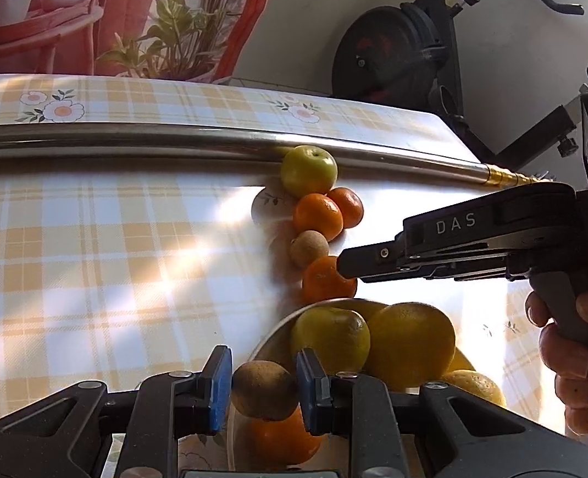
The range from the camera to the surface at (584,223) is 0.148 m.
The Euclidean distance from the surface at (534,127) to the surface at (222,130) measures 0.851 m.
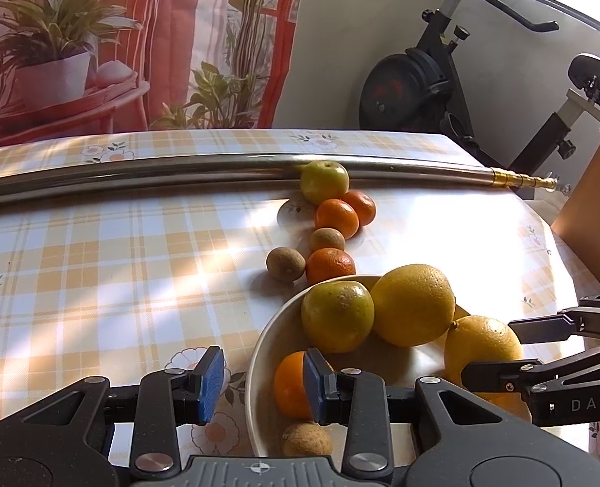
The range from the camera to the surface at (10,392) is 0.152 m.
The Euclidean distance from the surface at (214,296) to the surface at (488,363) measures 0.187 m.
